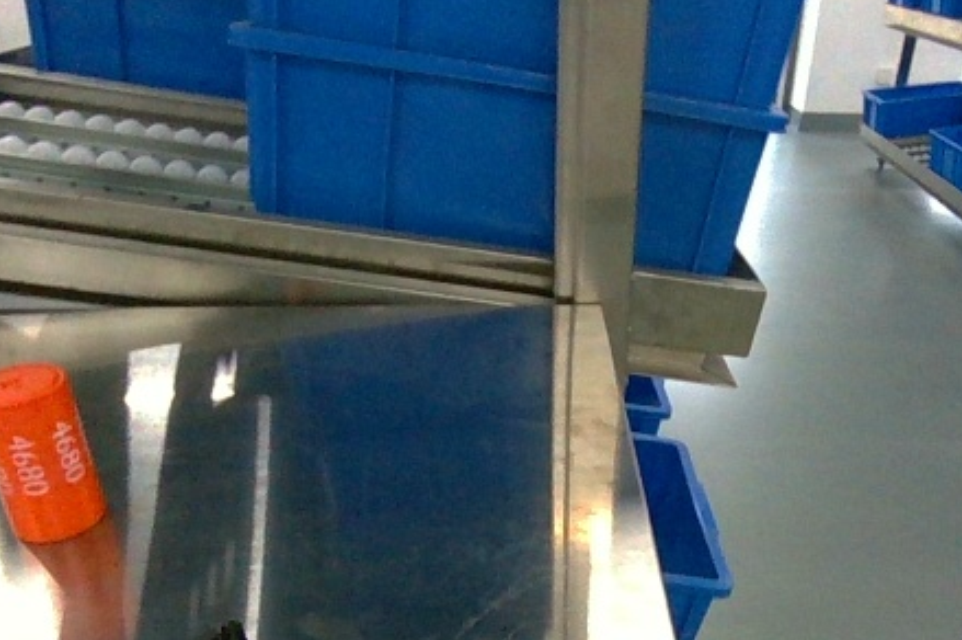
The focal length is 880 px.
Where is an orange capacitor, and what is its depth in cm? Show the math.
Position in the image: (25, 410)
Edges: (9, 366), (66, 539)
Apparent size = √((66 - 9)² + (539 - 366)²) = 182 px
Physical size ≈ 9.3 cm
Depth = focal length × physical size / apparent size = 880 × 9.3 / 182 = 45.0 cm
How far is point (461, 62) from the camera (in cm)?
72.8
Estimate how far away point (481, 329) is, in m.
0.71
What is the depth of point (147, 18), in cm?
114.0
